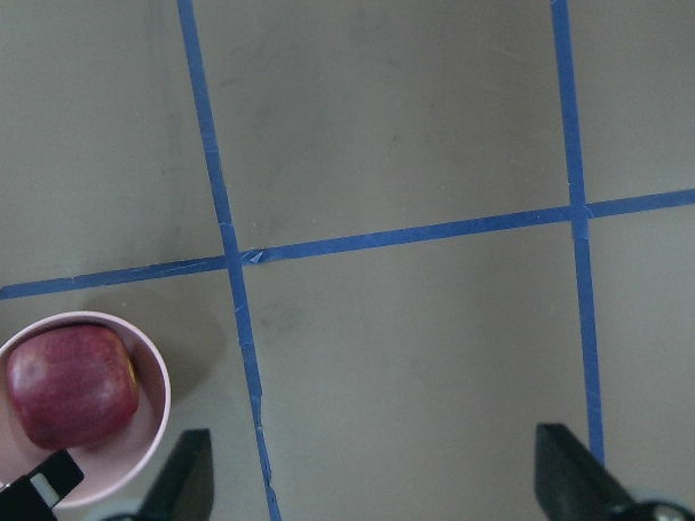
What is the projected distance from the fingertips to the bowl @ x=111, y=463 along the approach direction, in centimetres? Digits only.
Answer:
18.5
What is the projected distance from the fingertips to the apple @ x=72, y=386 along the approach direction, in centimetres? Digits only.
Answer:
17.6
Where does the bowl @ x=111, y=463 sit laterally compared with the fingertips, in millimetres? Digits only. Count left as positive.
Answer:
161
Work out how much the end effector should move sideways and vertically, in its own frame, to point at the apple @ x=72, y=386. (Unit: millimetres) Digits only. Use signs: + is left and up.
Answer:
(180, -50)
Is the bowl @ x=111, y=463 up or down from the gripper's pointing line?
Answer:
down
